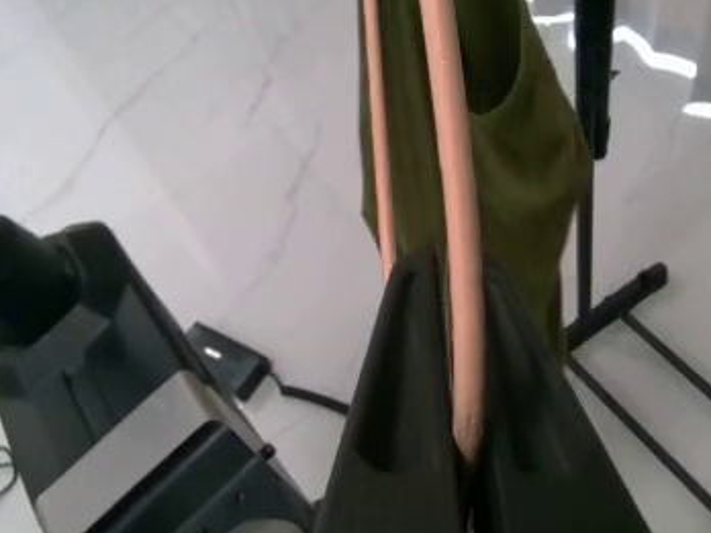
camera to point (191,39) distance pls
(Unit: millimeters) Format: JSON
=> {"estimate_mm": 2084}
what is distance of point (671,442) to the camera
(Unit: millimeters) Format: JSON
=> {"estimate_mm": 1056}
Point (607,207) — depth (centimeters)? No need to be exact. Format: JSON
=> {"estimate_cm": 139}
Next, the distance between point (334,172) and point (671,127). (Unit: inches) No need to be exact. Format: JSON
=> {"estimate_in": 31}
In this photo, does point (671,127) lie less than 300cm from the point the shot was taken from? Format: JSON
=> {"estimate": true}
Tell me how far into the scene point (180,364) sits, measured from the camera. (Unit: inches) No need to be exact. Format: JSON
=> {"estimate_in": 18}
